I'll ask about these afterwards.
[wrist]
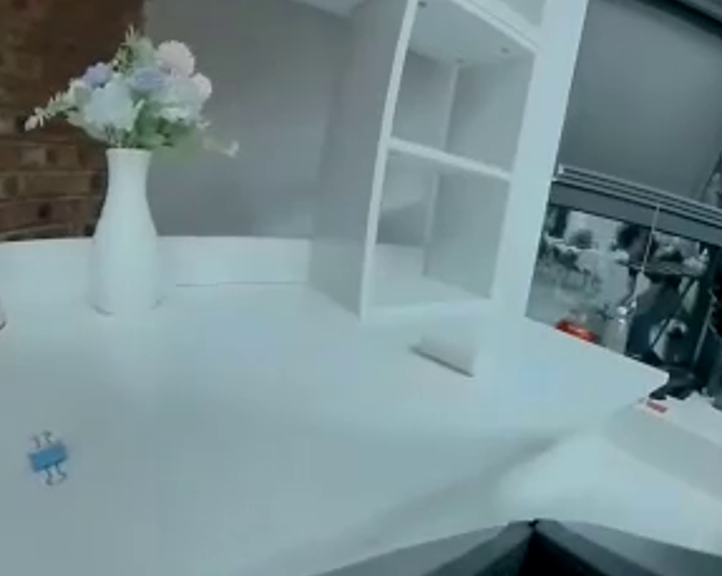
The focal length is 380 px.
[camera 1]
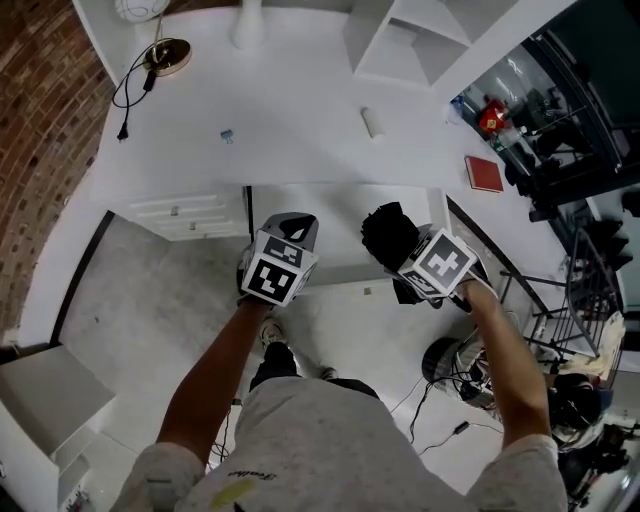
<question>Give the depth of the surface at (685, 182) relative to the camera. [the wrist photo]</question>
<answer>100.0 centimeters</answer>
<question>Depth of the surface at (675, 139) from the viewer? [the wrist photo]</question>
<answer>97.8 centimeters</answer>
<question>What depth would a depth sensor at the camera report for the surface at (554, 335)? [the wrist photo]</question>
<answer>54.5 centimeters</answer>
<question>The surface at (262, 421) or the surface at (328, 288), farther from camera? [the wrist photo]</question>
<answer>The surface at (328, 288)</answer>
